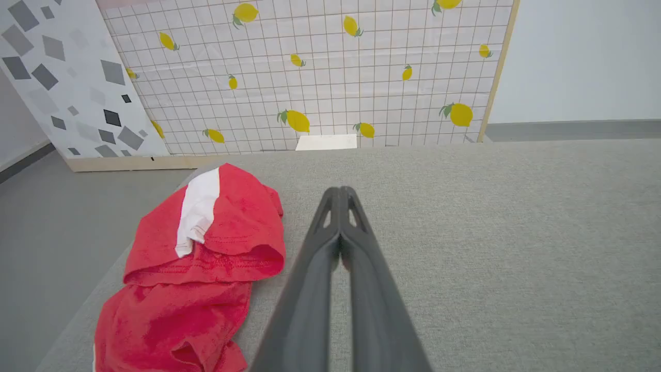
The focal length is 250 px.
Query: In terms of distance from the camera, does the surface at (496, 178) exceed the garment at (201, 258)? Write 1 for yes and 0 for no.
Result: 1
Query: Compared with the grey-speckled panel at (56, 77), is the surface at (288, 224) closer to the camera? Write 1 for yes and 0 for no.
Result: 1
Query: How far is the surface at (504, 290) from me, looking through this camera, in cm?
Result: 23 cm
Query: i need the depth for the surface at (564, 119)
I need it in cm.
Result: 107 cm
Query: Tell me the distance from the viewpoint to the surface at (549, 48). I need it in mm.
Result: 915 mm
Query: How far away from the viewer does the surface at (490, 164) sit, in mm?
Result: 387 mm
